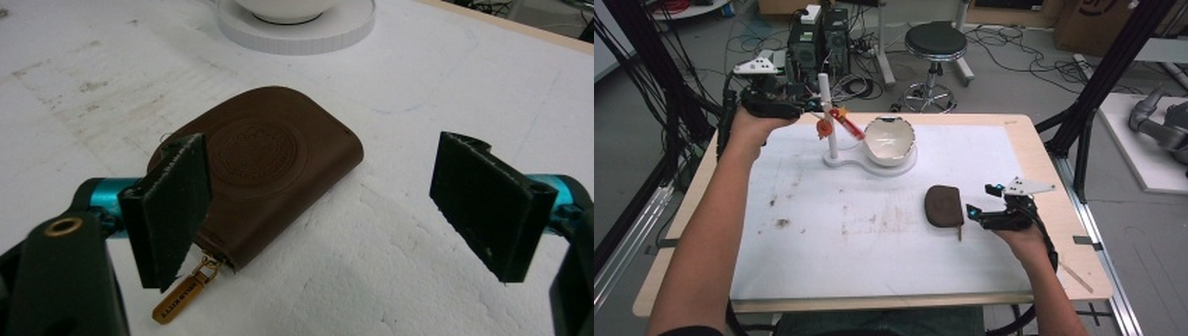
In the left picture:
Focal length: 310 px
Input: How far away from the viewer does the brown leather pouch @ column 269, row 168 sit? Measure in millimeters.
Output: 157 millimeters
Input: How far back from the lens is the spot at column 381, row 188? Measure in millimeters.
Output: 182 millimeters
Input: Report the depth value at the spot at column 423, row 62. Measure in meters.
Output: 0.271 meters
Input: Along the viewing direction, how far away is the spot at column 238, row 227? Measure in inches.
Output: 5.4 inches
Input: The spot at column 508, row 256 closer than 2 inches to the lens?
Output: No
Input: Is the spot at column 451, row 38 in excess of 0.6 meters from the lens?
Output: No
